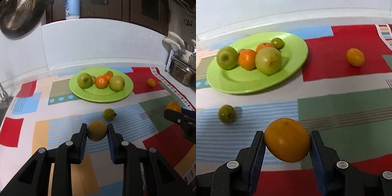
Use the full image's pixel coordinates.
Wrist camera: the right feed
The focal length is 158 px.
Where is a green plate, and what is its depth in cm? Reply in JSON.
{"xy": [238, 87], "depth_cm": 26.4}
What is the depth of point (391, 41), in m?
0.317
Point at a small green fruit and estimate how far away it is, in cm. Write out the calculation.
Location: (227, 113)
Edge pixels: (227, 104), (227, 124)
Span in the image = 124 - 104 = 20 px
True span ≈ 2.9 cm
Distance from the camera = focal length * true span / span in the image = 158 * 2.9 / 20 = 22.9 cm
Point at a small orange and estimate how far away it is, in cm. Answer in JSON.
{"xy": [355, 57], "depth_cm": 25.8}
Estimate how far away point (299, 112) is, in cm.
22.3
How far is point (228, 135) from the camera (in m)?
0.211
